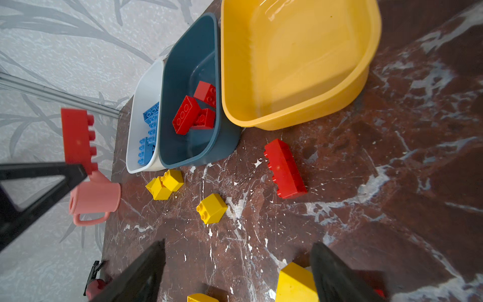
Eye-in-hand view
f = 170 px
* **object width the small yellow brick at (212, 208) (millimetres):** 41
